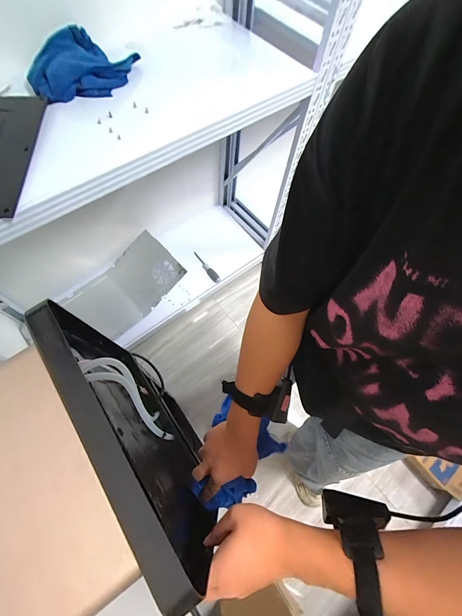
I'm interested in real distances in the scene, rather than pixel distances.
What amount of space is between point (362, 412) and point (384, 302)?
0.197 m

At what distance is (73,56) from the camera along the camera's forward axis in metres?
0.609

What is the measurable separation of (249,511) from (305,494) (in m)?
0.954

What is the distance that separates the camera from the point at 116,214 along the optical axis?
3.855 feet

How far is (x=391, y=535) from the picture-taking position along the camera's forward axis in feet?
0.890

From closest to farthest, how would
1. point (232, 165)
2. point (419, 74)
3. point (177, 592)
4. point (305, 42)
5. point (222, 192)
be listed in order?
1. point (419, 74)
2. point (177, 592)
3. point (305, 42)
4. point (232, 165)
5. point (222, 192)

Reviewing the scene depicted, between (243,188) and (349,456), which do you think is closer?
(349,456)

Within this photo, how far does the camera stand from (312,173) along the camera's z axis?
0.249 meters

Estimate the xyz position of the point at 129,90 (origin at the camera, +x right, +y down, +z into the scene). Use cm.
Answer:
(-25.0, -53.8, 68.0)

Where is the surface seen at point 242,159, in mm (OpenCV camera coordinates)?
(56, -693, 1286)

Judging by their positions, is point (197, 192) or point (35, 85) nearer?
point (35, 85)

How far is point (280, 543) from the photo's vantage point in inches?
11.10

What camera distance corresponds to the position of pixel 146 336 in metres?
1.224

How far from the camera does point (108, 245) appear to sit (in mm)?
1255

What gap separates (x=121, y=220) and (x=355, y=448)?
1.195 meters

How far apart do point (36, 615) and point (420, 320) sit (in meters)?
0.372

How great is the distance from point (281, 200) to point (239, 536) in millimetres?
1119

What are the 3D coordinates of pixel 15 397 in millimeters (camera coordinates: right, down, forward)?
(-216, 90, 276)

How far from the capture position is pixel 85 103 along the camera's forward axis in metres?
0.631

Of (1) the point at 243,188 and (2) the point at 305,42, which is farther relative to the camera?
(1) the point at 243,188

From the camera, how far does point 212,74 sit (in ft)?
3.003

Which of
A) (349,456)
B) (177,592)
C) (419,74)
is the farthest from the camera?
(349,456)

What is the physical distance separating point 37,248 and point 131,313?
42.8cm
